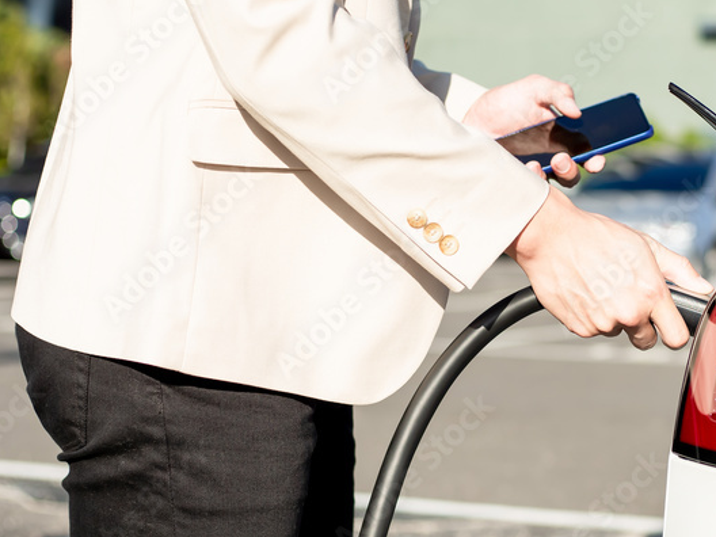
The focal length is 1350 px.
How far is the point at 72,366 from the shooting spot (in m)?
1.57

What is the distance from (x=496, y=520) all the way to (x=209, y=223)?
336 cm

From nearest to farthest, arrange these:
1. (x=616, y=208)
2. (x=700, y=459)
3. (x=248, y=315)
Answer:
(x=700, y=459), (x=248, y=315), (x=616, y=208)

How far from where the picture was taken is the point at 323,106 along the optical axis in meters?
1.42

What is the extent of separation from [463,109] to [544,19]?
47.4 metres

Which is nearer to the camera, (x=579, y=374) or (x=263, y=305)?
(x=263, y=305)

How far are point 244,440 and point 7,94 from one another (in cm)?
5428

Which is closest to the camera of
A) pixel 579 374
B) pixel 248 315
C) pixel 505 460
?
pixel 248 315

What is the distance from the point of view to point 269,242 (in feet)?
5.03

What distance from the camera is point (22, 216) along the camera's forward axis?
59.1 feet

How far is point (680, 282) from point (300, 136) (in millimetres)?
488

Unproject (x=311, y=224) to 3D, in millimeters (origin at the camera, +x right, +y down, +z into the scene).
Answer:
(-52, -50, 1546)

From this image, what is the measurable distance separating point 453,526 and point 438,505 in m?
0.33

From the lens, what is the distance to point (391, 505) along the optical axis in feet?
5.65

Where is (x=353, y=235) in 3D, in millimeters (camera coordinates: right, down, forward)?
(-5, -38, 1555)

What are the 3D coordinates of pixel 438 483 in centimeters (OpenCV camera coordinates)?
(32, 84, 529)

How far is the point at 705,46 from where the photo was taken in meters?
47.8

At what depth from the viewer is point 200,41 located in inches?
59.9

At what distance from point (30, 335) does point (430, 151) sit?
0.54 metres

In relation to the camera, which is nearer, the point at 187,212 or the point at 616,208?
the point at 187,212

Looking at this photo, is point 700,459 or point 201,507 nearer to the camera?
point 700,459

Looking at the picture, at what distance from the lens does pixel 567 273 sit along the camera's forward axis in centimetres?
144

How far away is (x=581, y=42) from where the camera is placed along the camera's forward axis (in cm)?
4806
